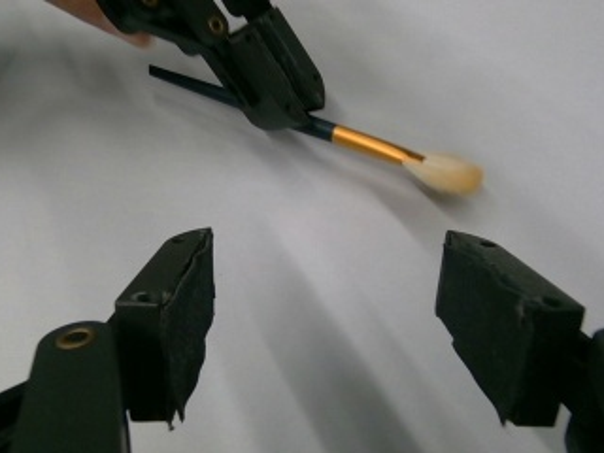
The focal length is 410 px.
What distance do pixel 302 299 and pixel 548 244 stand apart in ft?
0.278

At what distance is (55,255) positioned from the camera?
0.536 feet

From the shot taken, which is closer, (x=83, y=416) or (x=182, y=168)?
(x=83, y=416)

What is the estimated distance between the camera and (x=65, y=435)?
0.153 ft

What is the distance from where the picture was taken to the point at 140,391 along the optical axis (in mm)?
66

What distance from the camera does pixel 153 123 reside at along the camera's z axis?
0.647ft

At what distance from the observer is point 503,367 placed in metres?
0.075

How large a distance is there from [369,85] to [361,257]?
0.294 feet

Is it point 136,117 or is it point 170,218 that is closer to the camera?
point 170,218

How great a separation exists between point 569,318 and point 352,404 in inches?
2.86

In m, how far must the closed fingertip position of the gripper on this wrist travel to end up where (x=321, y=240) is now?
0.039

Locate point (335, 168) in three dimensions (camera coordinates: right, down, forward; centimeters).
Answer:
(1.3, -2.3, 16.8)

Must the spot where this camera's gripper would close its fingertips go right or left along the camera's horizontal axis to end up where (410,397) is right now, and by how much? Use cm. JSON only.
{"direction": "right", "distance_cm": 2.7}

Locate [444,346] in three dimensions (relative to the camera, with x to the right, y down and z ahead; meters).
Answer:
(0.044, 0.037, 0.127)

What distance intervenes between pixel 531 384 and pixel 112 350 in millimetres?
68

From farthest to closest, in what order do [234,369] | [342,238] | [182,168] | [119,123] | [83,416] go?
[119,123]
[182,168]
[342,238]
[234,369]
[83,416]

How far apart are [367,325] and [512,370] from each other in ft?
0.209

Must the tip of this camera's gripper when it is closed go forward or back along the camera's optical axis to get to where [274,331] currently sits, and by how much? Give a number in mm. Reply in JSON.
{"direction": "forward", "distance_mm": 23}

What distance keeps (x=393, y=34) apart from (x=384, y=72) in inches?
1.16

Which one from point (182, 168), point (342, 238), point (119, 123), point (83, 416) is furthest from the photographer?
point (119, 123)

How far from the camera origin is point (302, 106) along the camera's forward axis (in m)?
0.156

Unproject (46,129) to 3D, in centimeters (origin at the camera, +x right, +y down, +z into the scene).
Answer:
(-13.3, -5.1, 20.7)

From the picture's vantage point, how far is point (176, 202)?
6.67 inches

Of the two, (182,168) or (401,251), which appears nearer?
(401,251)

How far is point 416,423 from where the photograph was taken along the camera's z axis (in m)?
0.117

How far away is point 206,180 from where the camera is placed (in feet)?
0.571

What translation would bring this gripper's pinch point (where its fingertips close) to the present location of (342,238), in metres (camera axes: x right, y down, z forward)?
(0.010, -0.002, 0.038)
